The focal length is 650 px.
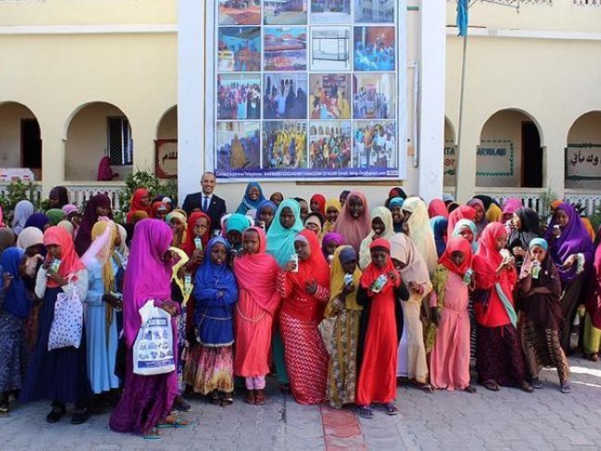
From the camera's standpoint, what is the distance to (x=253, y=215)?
7521 millimetres

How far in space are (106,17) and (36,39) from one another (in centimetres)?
158

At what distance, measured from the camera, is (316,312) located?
17.7 ft

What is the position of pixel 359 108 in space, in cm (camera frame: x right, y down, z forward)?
(76, -151, 843)

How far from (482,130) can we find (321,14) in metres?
7.77

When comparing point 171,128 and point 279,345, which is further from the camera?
point 171,128

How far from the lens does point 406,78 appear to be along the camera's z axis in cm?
847

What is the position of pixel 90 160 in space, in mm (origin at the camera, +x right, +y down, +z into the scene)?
(-4979, -1538, 15507)

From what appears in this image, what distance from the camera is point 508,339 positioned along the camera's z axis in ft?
19.0

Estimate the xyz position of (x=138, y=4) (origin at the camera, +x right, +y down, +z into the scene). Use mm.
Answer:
(-3471, -4737, 13983)

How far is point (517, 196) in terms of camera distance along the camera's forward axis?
1366 cm

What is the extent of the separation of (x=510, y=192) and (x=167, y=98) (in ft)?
24.7

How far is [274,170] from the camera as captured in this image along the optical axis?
850 cm

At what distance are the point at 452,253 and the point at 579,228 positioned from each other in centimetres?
191

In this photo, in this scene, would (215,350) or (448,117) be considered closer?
(215,350)

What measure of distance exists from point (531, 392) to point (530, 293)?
0.87m

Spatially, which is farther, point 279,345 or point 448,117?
point 448,117

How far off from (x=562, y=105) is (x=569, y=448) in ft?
36.2

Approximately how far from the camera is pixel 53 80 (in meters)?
14.2

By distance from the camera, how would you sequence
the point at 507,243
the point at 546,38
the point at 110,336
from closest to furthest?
the point at 110,336
the point at 507,243
the point at 546,38

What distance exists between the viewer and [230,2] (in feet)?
27.8

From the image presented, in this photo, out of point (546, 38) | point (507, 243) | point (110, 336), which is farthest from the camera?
point (546, 38)

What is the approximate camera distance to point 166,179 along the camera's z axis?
1428 centimetres
